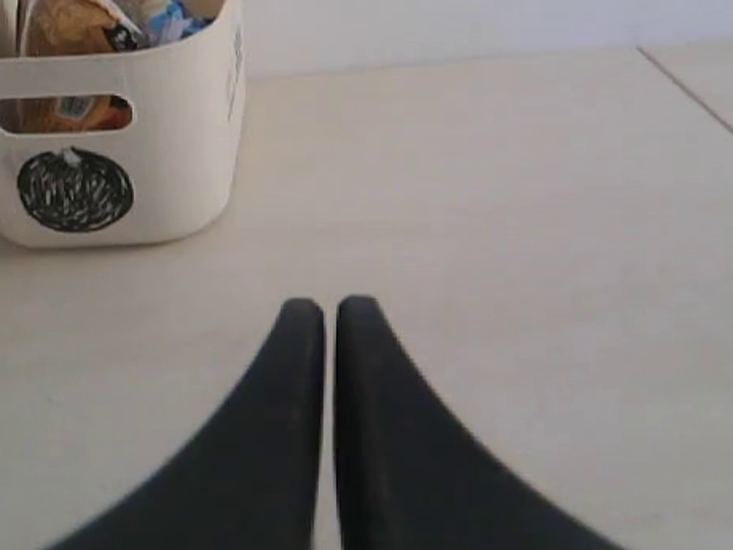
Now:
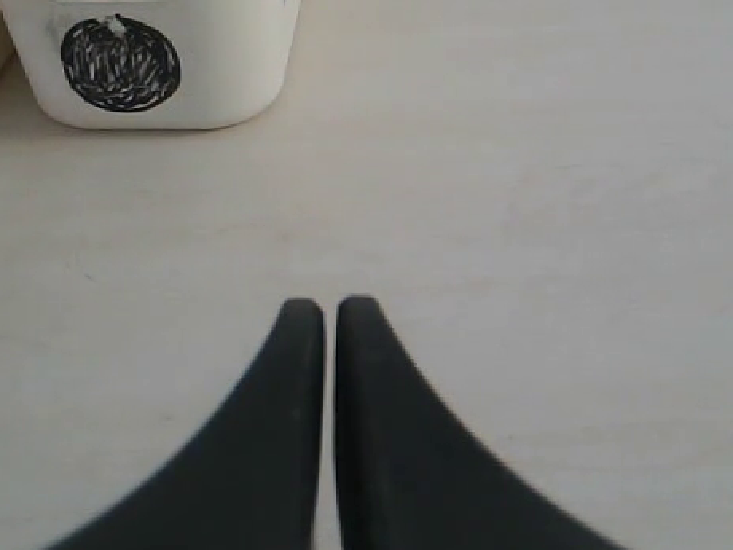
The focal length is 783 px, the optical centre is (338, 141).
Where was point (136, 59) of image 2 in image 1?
[90, 185]
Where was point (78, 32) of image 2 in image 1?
[35, 164]
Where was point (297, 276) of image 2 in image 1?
hidden
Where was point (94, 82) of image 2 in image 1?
[50, 207]
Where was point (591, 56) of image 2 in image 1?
[511, 155]
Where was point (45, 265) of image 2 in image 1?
[7, 393]
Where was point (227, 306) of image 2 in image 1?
[182, 425]
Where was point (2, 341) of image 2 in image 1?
out of view
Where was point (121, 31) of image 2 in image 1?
[76, 161]
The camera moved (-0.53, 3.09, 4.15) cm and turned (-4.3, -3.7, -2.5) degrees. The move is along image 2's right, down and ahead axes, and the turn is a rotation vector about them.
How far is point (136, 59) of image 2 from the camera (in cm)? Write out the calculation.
Same point in image 1: (90, 185)
Lens distortion: small
With the camera's turn undone = (90, 185) rotated by (4.3, 3.7, 2.5) degrees = (144, 116)
Disparity in y = 116 - 59 = 57 px
Pixels from centre = 116 - 141 = -25 px
Depth = (focal length · move down - pixels from centre · move ahead) / disparity = (783 · 3.09 - (-25) · 4.15) / 57 = (2419.47 - (-103.75)) / 57 = 2523.22 / 57 = 44.3 cm
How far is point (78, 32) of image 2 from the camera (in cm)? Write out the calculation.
Same point in image 1: (35, 164)
Lens distortion: small
With the camera's turn undone = (35, 164) rotated by (4.3, 3.7, 2.5) degrees = (92, 93)
Disparity in y = 93 - 32 = 61 px
Pixels from centre = 93 - 141 = -48 px
Depth = (focal length · move down - pixels from centre · move ahead) / disparity = (783 · 3.09 - (-48) · 4.15) / 61 = (2419.47 - (-199.2)) / 61 = 2618.67 / 61 = 42.9 cm
